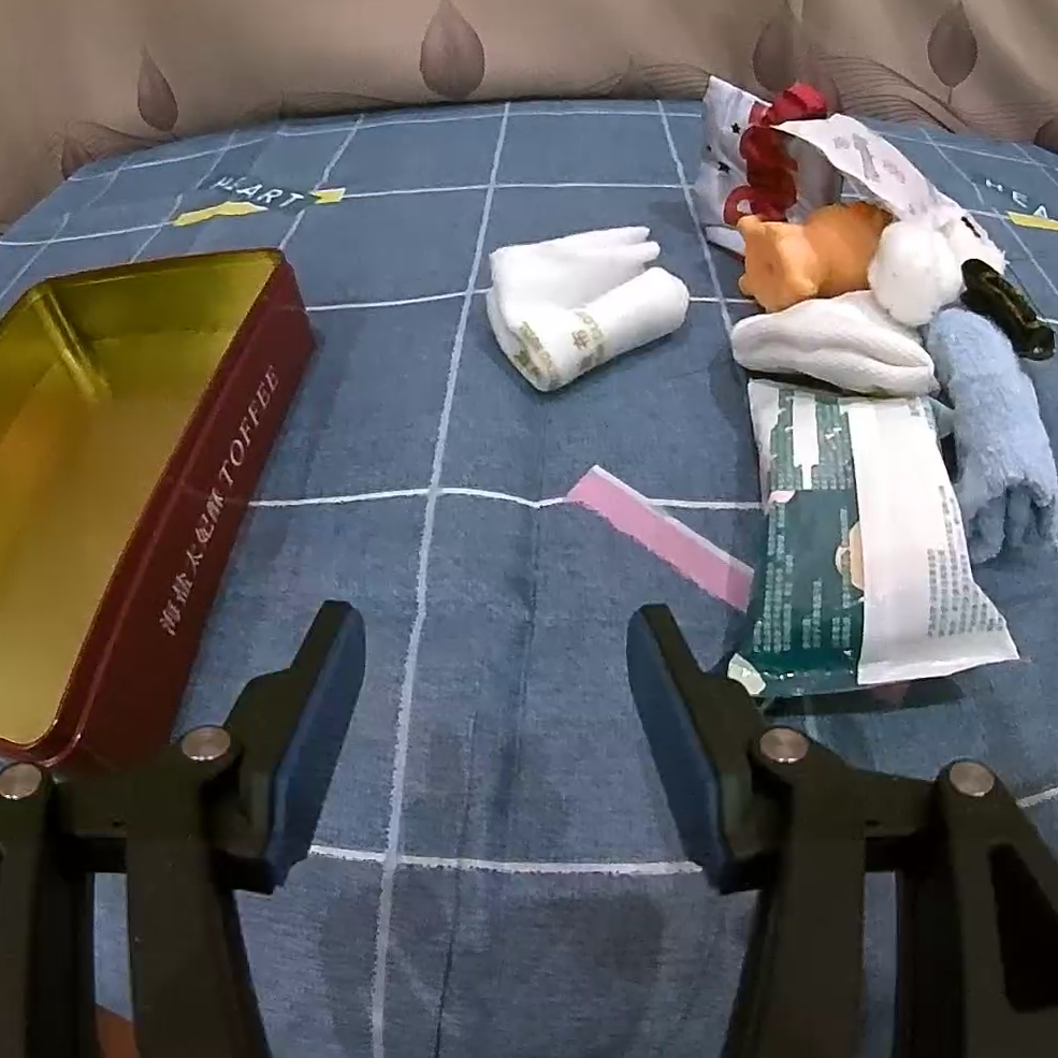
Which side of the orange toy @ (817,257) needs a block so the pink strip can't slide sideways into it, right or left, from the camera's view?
Left
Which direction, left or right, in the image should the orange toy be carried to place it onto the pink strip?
Left
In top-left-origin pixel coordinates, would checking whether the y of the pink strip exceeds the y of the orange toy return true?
Yes
